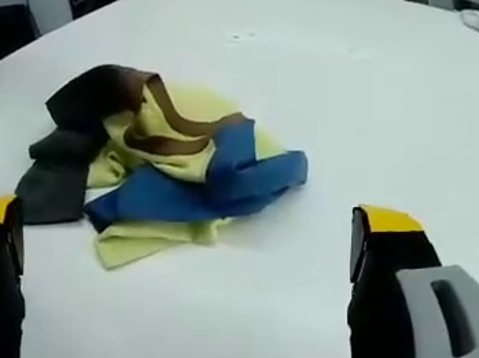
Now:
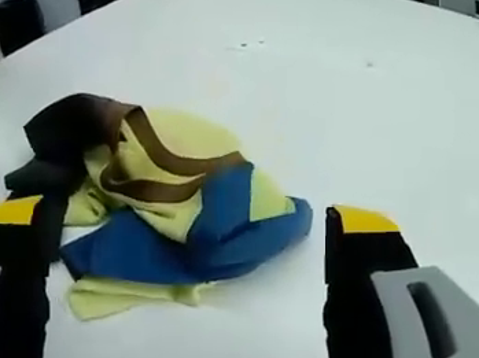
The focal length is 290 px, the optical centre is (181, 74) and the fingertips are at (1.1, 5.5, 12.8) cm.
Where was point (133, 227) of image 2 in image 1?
[154, 178]
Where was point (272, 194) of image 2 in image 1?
[273, 143]
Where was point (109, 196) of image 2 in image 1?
[130, 155]
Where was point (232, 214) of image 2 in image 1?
[240, 156]
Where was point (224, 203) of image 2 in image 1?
[233, 149]
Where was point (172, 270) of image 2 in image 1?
[193, 207]
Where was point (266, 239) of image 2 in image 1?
[271, 177]
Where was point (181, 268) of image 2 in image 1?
[201, 202]
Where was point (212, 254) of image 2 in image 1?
[227, 189]
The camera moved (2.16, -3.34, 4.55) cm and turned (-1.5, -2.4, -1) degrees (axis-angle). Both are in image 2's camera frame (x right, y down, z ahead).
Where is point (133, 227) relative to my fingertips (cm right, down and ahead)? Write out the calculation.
In image 1: (154, 178)
Lens distortion: too large to triangulate
Depth by eye ≈ 19.8 cm
Right of the camera ≈ -3.7 cm
Down from the camera ≈ 11.7 cm
From the fingertips = (right, down, depth) − fingertips = (-3.7, 11.7, 19.8) − (1.1, 5.5, 12.8) = (-4.8, 6.2, 7.0) cm
Would the fingertips close on that exact spot? no
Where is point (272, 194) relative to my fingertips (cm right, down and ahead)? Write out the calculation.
In image 1: (273, 143)
Lens distortion: too large to triangulate
Depth by eye ≈ 19.6 cm
Right of the camera ≈ 6.8 cm
Down from the camera ≈ 8.9 cm
From the fingertips = (right, down, depth) − fingertips = (6.8, 8.9, 19.6) − (1.1, 5.5, 12.8) = (5.7, 3.4, 6.8) cm
Would the fingertips close on that exact spot? no
